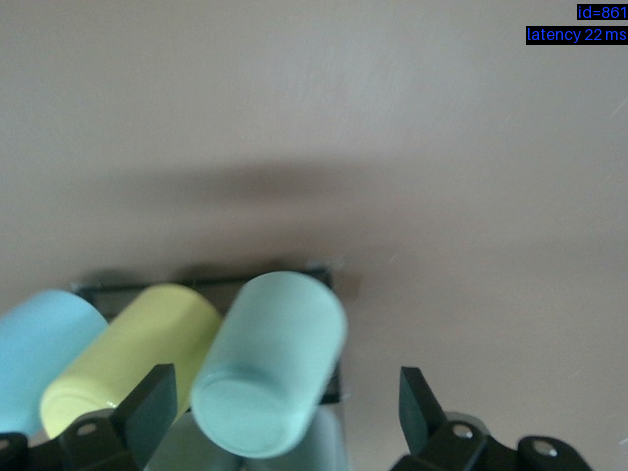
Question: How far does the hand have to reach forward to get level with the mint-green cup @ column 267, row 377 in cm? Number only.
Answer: 0.6

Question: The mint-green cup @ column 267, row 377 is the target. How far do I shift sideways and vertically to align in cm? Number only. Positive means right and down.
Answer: (-1.1, +0.5)

